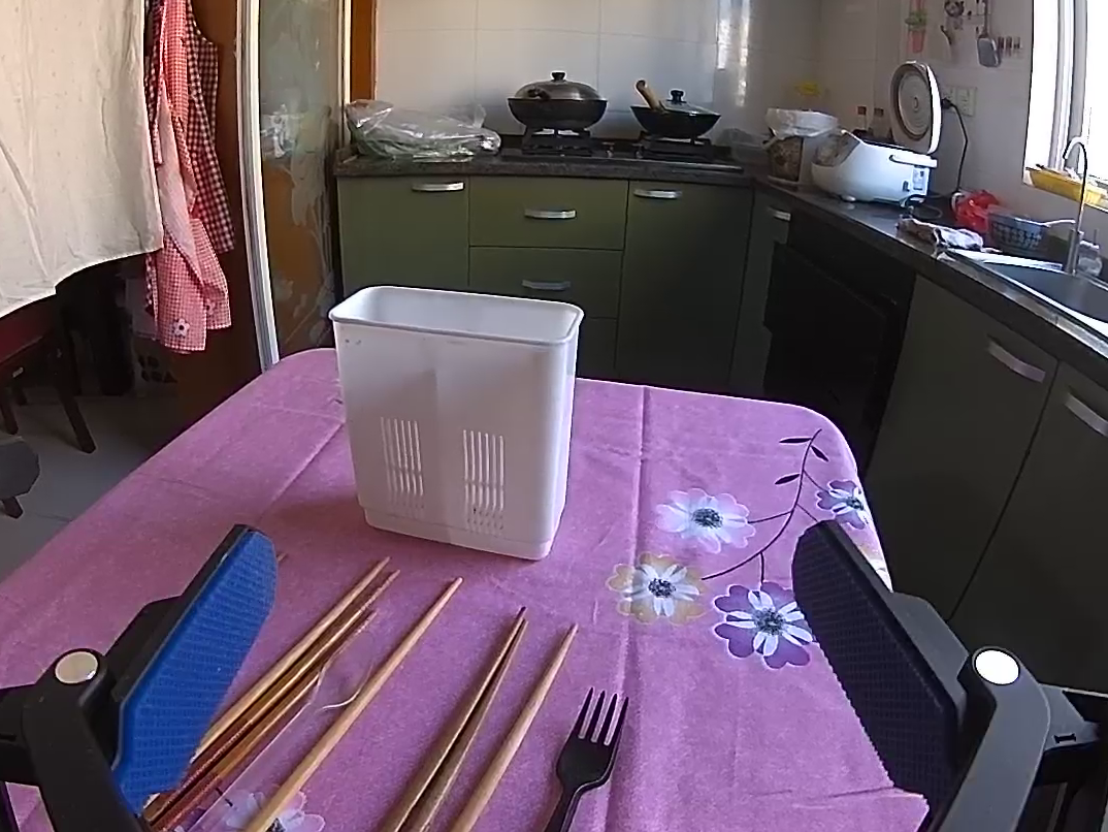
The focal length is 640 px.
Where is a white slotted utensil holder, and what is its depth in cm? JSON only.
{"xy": [465, 412], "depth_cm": 36.2}
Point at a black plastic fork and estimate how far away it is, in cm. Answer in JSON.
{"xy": [558, 825], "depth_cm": 22.8}
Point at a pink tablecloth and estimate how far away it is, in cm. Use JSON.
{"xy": [718, 763], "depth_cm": 25.8}
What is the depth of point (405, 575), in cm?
38.5
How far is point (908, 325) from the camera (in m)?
1.03
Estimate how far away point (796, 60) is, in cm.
214.2
